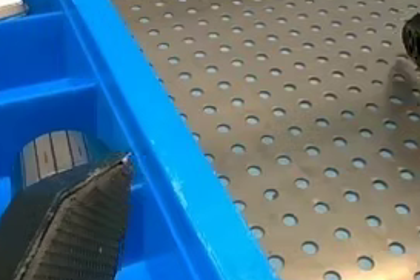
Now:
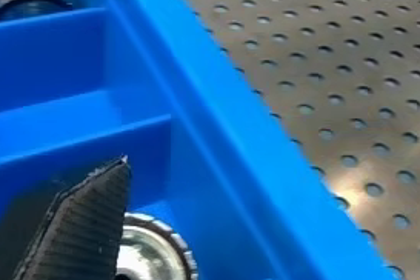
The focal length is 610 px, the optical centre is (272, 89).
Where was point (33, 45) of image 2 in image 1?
hidden
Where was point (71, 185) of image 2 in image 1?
on the gripper
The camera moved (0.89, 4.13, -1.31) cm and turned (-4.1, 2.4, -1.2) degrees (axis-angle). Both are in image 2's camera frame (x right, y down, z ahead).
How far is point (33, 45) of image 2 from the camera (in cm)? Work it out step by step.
In image 1: hidden, so can't triangulate
Estimated depth ≈ 19.5 cm
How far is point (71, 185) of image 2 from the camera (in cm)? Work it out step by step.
In image 1: it moves with the camera, so can't triangulate
Estimated depth ≈ 8.4 cm
